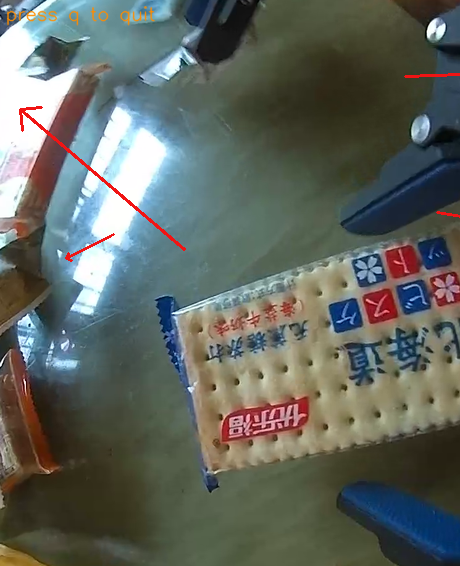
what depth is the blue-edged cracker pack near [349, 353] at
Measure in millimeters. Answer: 99
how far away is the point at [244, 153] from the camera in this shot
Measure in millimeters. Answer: 190
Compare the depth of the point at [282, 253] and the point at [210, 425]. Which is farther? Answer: point at [282, 253]
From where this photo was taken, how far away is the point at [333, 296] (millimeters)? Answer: 105
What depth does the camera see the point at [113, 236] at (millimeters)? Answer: 211
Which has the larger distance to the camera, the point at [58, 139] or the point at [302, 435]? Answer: point at [58, 139]
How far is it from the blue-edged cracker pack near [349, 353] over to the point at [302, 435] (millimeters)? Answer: 27
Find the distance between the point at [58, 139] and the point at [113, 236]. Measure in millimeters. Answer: 70
